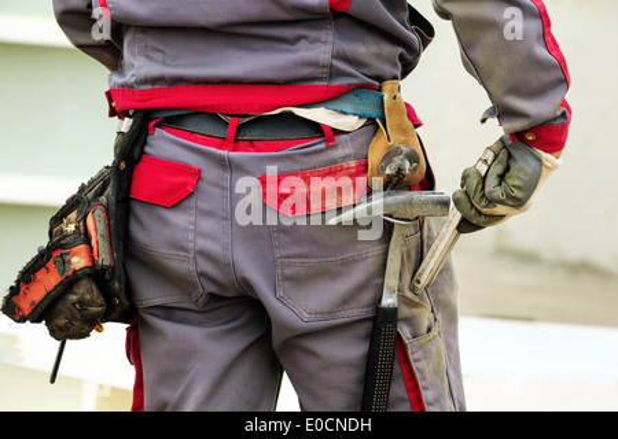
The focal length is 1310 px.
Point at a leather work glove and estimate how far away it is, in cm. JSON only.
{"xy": [503, 185], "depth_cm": 154.5}
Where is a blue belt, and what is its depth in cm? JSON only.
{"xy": [341, 104], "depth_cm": 153.4}
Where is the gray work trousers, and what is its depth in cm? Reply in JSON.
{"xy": [272, 286], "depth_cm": 153.6}
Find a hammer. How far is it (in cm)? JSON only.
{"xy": [389, 303], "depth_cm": 154.6}
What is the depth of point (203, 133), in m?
1.544
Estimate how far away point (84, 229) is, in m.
1.595
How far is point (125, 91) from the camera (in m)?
1.574
